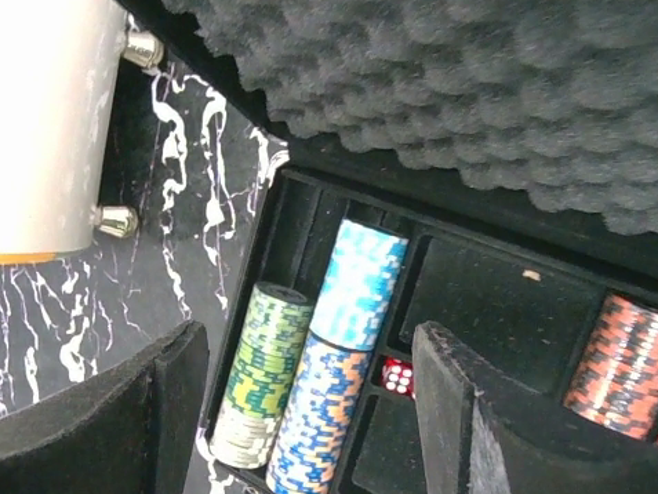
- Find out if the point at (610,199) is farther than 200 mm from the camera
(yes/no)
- Yes
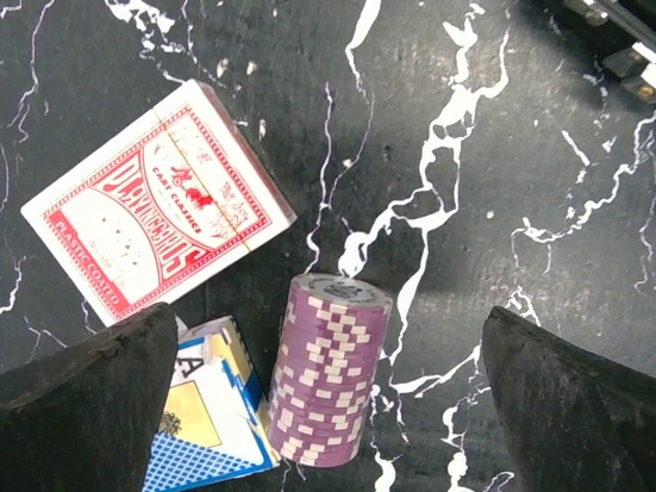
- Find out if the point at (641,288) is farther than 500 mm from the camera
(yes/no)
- No
